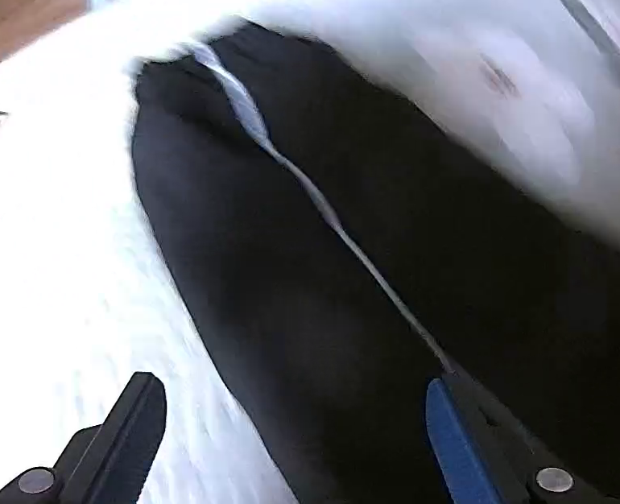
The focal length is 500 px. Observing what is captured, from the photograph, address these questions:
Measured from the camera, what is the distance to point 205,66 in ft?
0.75

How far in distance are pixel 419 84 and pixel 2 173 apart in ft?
0.78

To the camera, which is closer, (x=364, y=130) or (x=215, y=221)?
(x=215, y=221)

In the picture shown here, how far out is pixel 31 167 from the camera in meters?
0.20

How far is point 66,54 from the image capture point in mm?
240

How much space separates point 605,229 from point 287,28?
23.3cm

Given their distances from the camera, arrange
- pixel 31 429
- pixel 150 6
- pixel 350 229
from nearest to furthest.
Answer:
pixel 31 429 < pixel 350 229 < pixel 150 6

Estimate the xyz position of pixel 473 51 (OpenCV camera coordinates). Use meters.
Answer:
(0.117, -0.143, 0.321)

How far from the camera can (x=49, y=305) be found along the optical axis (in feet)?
0.58

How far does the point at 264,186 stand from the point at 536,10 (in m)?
0.35

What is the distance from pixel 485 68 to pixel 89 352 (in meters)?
0.30

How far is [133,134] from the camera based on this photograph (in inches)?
8.43

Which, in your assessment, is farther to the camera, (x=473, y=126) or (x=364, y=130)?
(x=473, y=126)

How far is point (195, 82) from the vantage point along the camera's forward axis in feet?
0.73

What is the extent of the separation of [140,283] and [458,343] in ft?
0.42

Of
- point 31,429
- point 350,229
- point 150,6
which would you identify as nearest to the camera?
point 31,429

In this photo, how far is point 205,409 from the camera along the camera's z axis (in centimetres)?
17.3

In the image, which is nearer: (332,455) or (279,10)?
(332,455)

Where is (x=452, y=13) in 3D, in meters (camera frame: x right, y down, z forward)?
(0.109, -0.183, 0.340)

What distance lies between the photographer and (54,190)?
0.20m

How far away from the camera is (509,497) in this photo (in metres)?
0.07

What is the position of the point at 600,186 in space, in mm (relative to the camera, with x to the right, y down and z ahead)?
(194, -44, 290)

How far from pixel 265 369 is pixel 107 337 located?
0.06 meters
